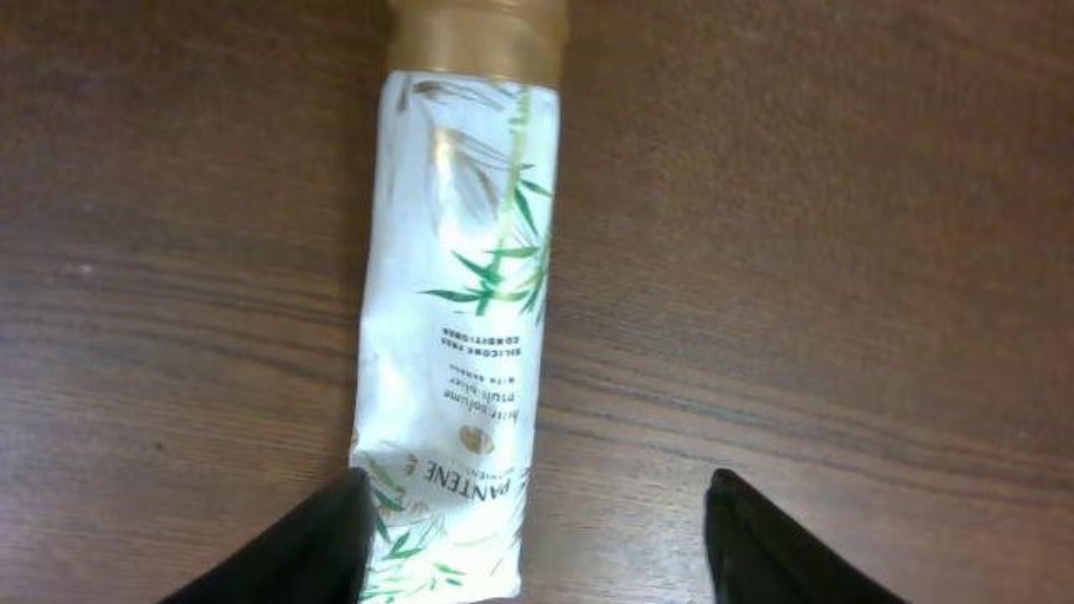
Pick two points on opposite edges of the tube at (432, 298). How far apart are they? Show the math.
Actual size ≈ 5.3 cm
Edges: (365, 293), (543, 308)
Size in the image = √((543 − 365)² + (308 − 293)²) = 179 px
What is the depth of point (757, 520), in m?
0.07
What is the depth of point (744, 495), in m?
0.08
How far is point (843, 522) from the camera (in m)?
0.23
